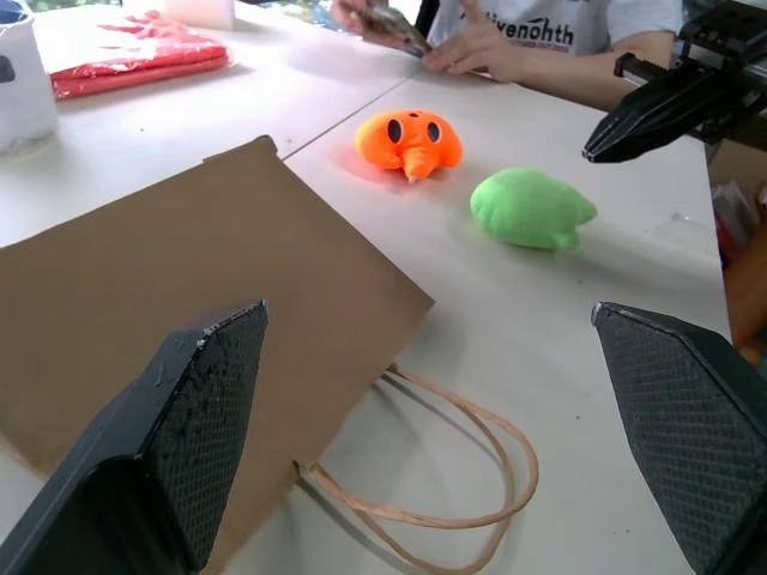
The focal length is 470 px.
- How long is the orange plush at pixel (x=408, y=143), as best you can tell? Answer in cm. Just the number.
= 10.0
